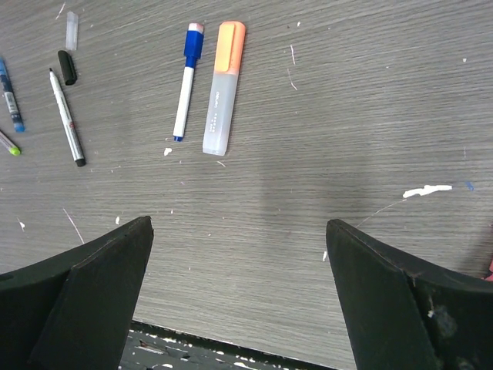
If the robot exchanged the positions of the blue-capped pen @ [194, 40] and the green pen @ [12, 148], would the green pen @ [12, 148] appear on the right or left of the blue-capped pen @ [194, 40]?
A. right
B. left
Answer:
A
To wedge a folded napkin into the gap between the green pen @ [12, 148] and the blue-capped pen @ [194, 40], which side of the blue-capped pen @ [194, 40] should it go against, from the camera's view: left or right?
A. left
B. right
Answer:
A
If the robot turned its wrist camera as little as possible so that the blue pen @ [12, 109] just slipped out of view, would it turn left or right?
A. left
B. right
Answer:
B
For a loop over y counting up from 0 in top-left-origin pixel coordinates, which is reached first, the green pen @ [12, 148] or the blue-capped pen @ [194, 40]?
A. the blue-capped pen
B. the green pen
Answer:
A
